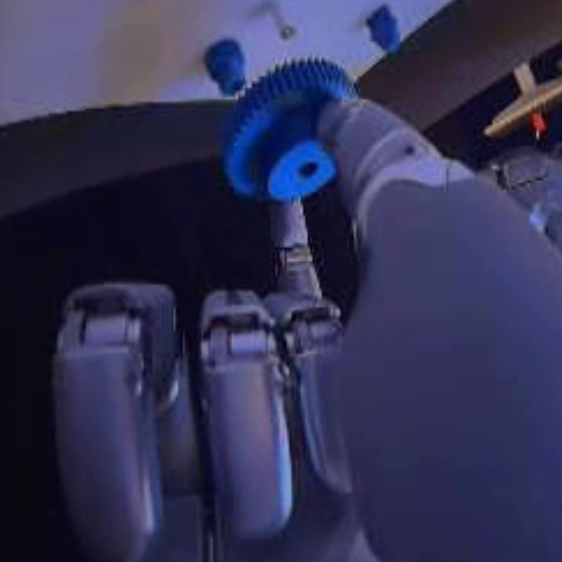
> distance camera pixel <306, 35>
7.4 inches
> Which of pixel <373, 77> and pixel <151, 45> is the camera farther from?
pixel <373, 77>
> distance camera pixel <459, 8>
8.2 inches
